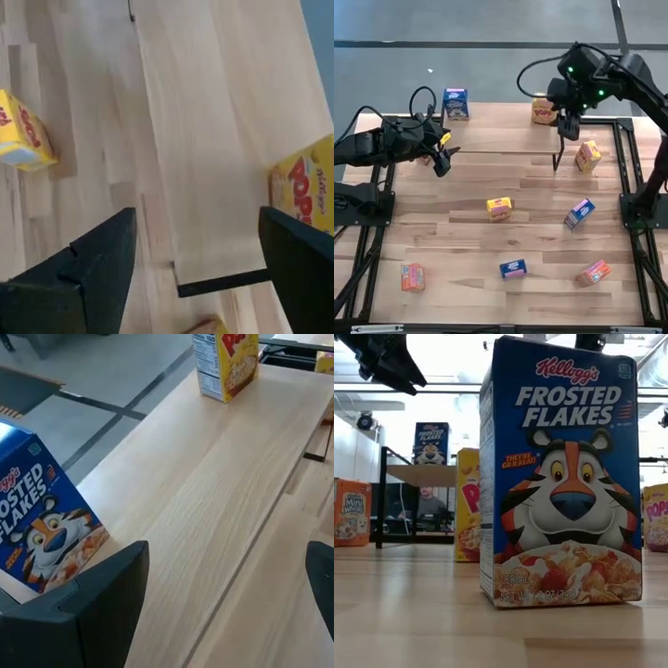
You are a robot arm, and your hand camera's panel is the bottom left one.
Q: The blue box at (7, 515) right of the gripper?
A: No
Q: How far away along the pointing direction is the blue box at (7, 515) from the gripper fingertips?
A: It's 2.9in.
